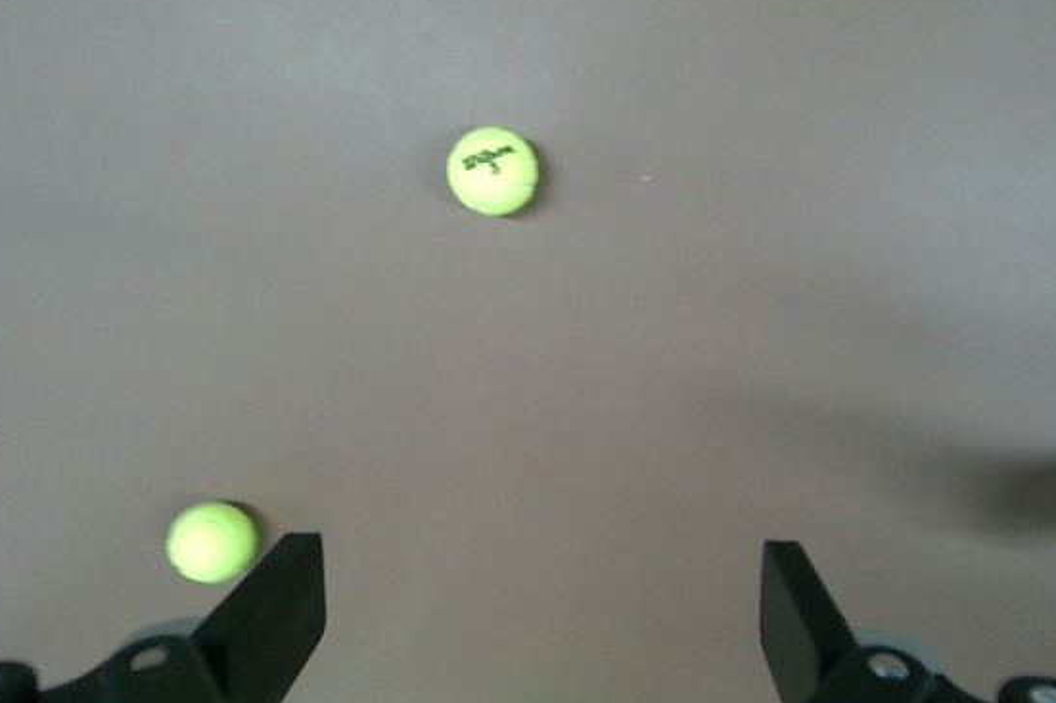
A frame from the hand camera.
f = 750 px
Question: How wide is the tennis ball @ (493, 163) where the fingers would close on it?
[1] 256 mm [2] 165 mm [3] 69 mm [4] 107 mm
Answer: [3] 69 mm

Question: Find the distance between the tennis ball @ (493, 163) and the camera.
[1] 564 mm [2] 1152 mm
Answer: [1] 564 mm

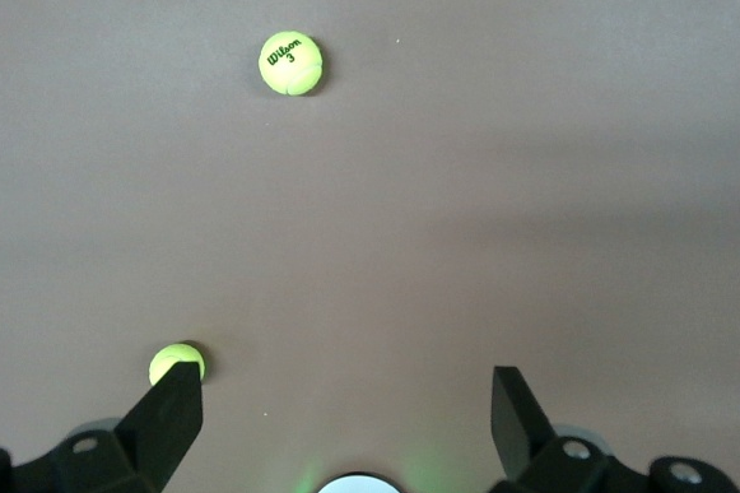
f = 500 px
Question: Find the distance between the tennis ball @ (291, 64) and the camera.
[1] 521 mm [2] 794 mm [3] 1209 mm [4] 1841 mm
Answer: [1] 521 mm

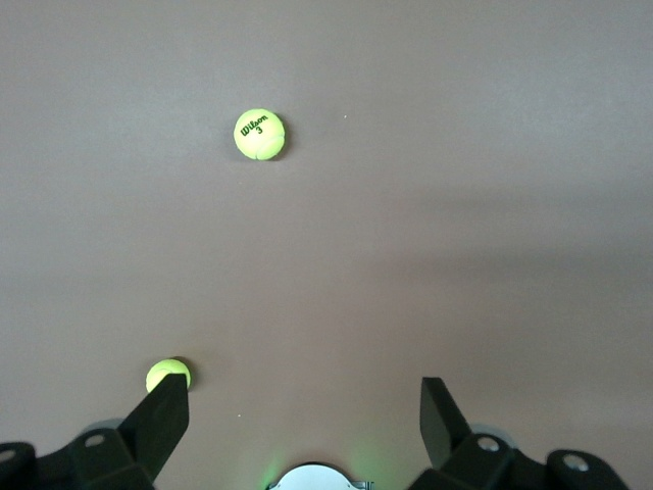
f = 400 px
Question: Find the distance between the tennis ball @ (259, 135) and the camera.
[1] 755 mm [2] 1094 mm [3] 521 mm [4] 1584 mm
Answer: [3] 521 mm

